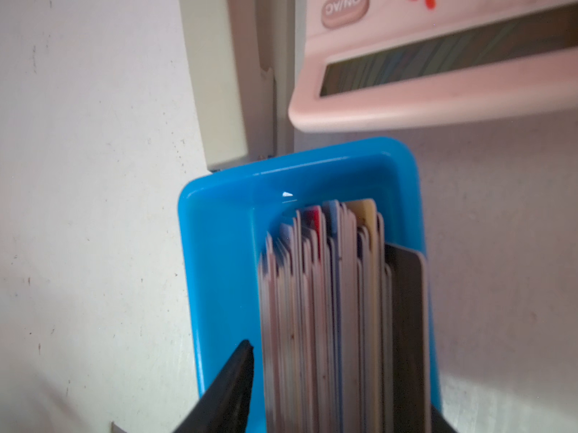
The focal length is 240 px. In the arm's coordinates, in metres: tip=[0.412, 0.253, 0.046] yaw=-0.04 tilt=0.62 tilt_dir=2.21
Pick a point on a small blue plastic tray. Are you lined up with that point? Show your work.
Small blue plastic tray: at (236, 220)
Where the gripper would land, going straight down: (328, 322)
Offset right in the image ≈ -0.037 m
Offset up in the image ≈ 0.048 m
Image right, in the arm's axes = (cos(yaw), sin(yaw)) = (cos(-0.04), sin(-0.04)) = (0.999, -0.040)
Image up, in the arm's axes = (-sin(yaw), cos(yaw)) = (0.040, 0.999)
Move = offset right × image right + offset up × image up = -0.037 × (0.999, -0.040) + 0.048 × (0.040, 0.999) = (-0.035, 0.049) m
Goal = tip + move = (0.412, 0.253) + (-0.035, 0.049) = (0.377, 0.302) m
Distance to move = √((-0.035)² + 0.049²) = 0.060 m
Lined up (within 0.02 m)? 0.060 ≥ 0.02, so no
